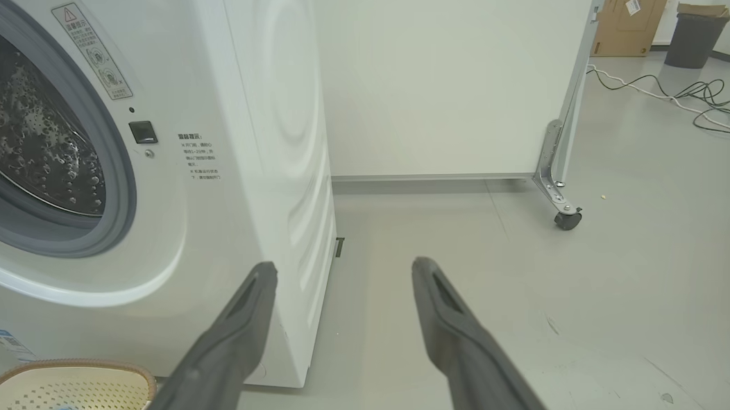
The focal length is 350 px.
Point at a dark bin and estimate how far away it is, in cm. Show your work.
Pixel: (697, 35)
Endpoints: (674, 30), (717, 40)
Apparent size = sqrt((717 - 674)^2 + (40 - 30)^2) = 44 px
Physical size: about 24.1 cm
Distance from the camera = focal length * physical size / apparent size = 350 * 24.1 / 44 = 191.7 cm
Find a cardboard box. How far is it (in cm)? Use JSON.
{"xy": [631, 10], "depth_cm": 212.9}
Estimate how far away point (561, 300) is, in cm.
70.6
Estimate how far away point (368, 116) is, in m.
0.920
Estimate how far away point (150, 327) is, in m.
0.503
